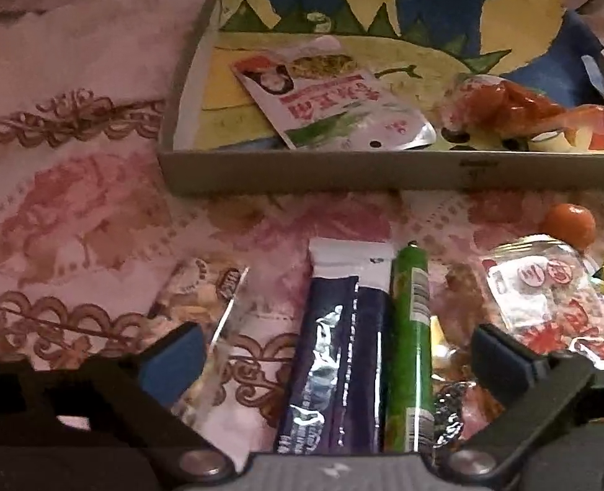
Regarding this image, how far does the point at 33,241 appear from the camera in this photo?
24.1cm

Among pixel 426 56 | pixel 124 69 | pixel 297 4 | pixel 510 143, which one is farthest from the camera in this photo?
pixel 297 4

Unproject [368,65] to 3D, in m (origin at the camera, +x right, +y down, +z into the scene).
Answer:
(0.053, -0.147, 0.353)

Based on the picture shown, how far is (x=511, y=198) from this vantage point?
0.891ft

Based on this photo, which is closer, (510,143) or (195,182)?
(195,182)

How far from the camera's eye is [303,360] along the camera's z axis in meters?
0.186

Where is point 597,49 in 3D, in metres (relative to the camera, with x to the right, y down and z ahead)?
(0.266, -0.176, 0.325)

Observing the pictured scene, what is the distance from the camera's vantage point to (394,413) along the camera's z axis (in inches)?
6.32

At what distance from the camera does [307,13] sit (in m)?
0.401

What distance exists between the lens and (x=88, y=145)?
0.286 m

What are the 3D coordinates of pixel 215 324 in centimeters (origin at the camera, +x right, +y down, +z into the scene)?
(-3.6, 3.2, 18.5)

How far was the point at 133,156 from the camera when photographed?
0.925ft

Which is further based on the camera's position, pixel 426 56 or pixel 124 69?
pixel 426 56

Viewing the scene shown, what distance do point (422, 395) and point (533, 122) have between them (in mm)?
203

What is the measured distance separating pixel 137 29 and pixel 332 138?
223mm

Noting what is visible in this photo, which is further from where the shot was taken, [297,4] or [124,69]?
[297,4]

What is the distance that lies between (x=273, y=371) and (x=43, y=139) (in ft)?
0.760

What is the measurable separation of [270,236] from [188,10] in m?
0.263

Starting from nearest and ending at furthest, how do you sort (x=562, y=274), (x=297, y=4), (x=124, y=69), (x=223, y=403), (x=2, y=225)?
(x=223, y=403), (x=562, y=274), (x=2, y=225), (x=124, y=69), (x=297, y=4)

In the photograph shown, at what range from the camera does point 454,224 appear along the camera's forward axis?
258 mm

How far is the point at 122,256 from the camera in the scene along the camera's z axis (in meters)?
0.235

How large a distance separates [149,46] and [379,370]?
316 millimetres

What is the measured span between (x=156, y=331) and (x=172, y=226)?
0.300 feet
